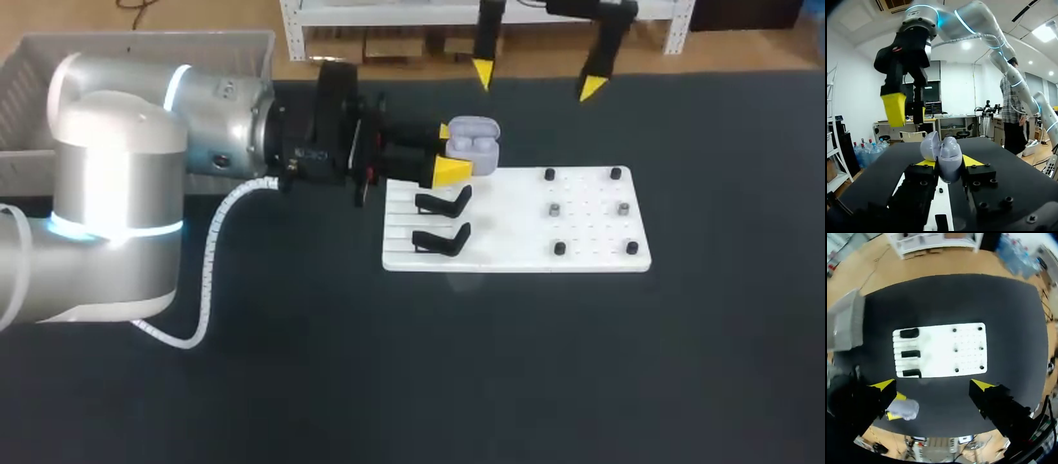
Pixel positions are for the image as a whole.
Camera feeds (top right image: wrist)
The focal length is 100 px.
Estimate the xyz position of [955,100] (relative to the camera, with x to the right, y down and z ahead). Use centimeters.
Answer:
(37.2, -43.3, 294.6)

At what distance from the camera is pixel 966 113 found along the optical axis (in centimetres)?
293.6

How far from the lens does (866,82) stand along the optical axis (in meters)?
1.968

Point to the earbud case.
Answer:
[949,156]

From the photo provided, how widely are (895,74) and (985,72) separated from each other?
10.924 feet

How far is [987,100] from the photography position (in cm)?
216.9

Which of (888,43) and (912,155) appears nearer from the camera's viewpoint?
(912,155)

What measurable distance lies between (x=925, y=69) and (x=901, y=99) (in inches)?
126.48

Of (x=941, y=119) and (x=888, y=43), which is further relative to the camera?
(x=941, y=119)

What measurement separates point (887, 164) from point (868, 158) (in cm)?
145.0

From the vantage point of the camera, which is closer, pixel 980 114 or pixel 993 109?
pixel 993 109

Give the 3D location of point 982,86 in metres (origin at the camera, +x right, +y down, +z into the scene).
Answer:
(1.249, -0.908, 2.918)

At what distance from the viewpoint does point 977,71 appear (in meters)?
2.904

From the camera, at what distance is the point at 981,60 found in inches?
105.92

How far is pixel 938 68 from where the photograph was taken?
2.936 metres

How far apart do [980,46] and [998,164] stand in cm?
260.4

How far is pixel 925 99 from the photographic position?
3.048 meters

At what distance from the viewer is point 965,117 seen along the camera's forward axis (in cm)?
265.7
